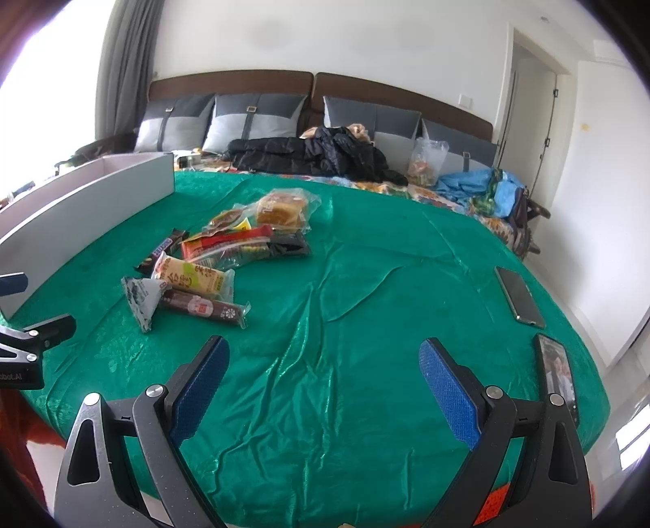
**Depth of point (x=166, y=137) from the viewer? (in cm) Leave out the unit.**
117.2

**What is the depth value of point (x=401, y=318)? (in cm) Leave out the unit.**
26.9

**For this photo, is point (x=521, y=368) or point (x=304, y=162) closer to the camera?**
point (x=521, y=368)

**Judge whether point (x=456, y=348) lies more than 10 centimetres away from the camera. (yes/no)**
Yes

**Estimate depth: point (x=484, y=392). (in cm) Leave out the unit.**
6.4

